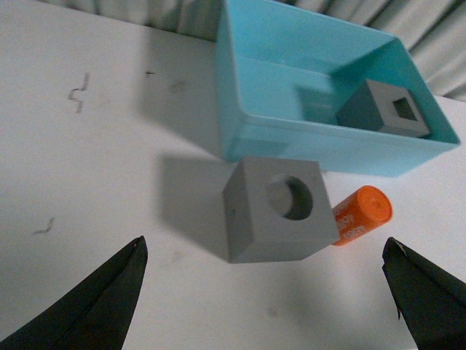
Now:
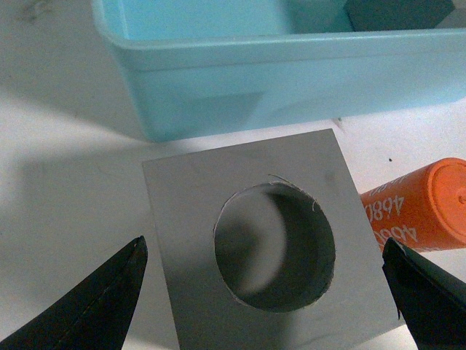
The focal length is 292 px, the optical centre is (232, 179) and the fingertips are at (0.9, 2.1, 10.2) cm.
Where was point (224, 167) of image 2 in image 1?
[272, 165]
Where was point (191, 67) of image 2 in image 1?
[264, 125]
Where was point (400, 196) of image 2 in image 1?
[347, 201]
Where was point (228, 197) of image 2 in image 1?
[273, 175]
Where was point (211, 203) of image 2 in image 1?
[266, 175]
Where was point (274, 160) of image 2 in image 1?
[292, 167]
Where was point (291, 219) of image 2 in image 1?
[295, 194]
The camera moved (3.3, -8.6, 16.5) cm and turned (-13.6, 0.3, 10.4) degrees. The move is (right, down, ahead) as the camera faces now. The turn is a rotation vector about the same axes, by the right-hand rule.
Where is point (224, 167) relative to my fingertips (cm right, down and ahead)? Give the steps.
Same point in image 1: (272, 165)
Lens distortion: small
Corrected for the turn = (272, 165) rotated by (13.6, -0.3, -10.4) degrees = (262, 86)
Disparity in y = 86 - 167 = -81 px
Pixels from centre = 86 - 179 = -93 px
Depth = (focal length × move down - pixels from centre × move ahead) / disparity = (292 × (-8.6) - (-93) × 16.5) / (-81) = (-2511.2 - (-1534.5)) / (-81) = -976.7 / (-81) = 12.1 cm
Right of the camera = (x - centre x) × depth / focal length = (224 - 232) × 12.1 / 292 = -0.3 cm
Down from the camera = (y - centre y) × depth / focal length = (167 - 179) × 12.1 / 292 = -0.5 cm
Offset = (right, down, depth) - fingertips = (-0.3, -0.5, 12.1) - (0.9, 2.1, 10.2) = (-1.2, -2.6, 1.9) cm
Between the fingers? no
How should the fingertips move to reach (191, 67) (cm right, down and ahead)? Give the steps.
Same point in image 1: (264, 125)
Lens distortion: small
Corrected for the turn = (264, 125) rotated by (13.6, -0.3, -10.4) degrees = (247, 44)
Disparity in x = 247 - 191 = 56 px
Pixels from centre = 247 - 232 = 15 px
Depth = (focal length × move right - pixels from centre × move ahead) / disparity = (292 × 3.3 - 15 × 16.5) / 56 = (963.6 - 247.5) / 56 = 716.1 / 56 = 12.8 cm
Right of the camera = (x - centre x) × depth / focal length = (191 - 232) × 12.8 / 292 = -1.8 cm
Down from the camera = (y - centre y) × depth / focal length = (67 - 179) × 12.8 / 292 = -4.9 cm
Offset = (right, down, depth) - fingertips = (-1.8, -4.9, 12.8) - (0.9, 2.1, 10.2) = (-2.7, -7.0, 2.6) cm
Between the fingers? no
